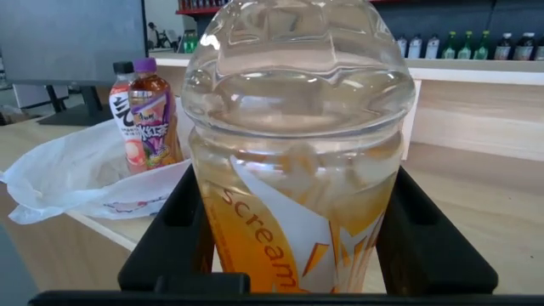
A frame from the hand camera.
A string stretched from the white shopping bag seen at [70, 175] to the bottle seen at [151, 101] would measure 0.237 meters.
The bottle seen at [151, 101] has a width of 0.061 meters.
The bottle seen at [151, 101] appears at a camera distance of 0.406 meters.
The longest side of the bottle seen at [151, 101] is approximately 0.164 meters.
